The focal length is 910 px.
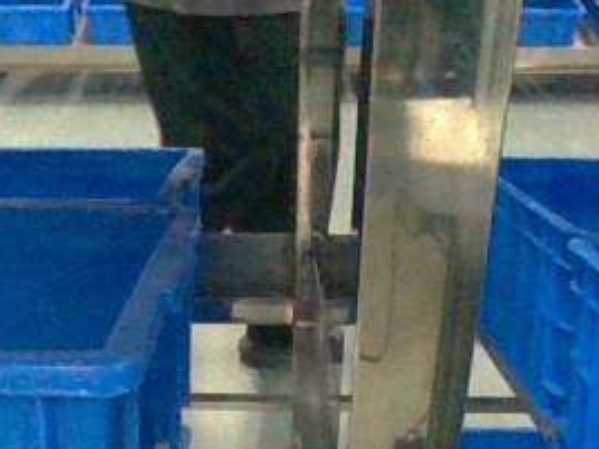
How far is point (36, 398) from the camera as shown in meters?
0.386

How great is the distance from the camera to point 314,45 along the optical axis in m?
0.985

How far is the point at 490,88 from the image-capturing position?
255 millimetres

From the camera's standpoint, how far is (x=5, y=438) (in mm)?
394

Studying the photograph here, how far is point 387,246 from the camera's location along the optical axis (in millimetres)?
274

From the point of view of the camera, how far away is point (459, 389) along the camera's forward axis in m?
0.297

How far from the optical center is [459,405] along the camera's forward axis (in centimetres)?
30.1

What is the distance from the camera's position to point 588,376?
570mm
